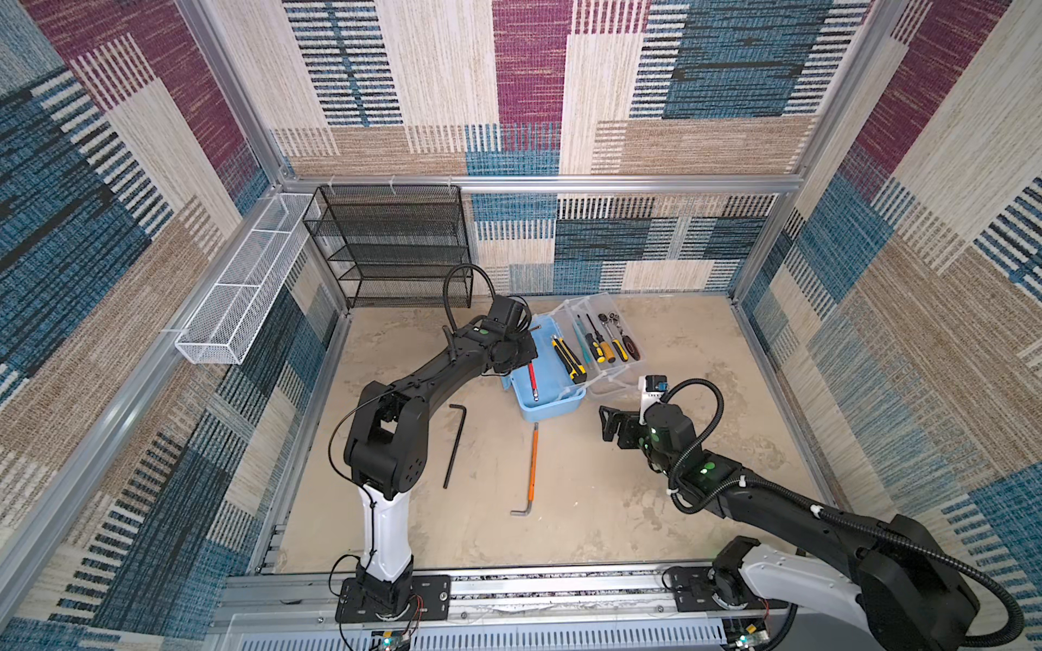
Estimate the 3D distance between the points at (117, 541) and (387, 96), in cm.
85.9
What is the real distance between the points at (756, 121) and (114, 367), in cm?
121.8
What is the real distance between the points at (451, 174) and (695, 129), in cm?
55.0
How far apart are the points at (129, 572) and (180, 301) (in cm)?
40.6
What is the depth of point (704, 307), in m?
1.224
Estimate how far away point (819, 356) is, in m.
0.940
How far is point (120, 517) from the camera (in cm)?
57.8
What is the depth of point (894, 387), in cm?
74.4
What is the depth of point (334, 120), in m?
0.858
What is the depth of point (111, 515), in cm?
56.3
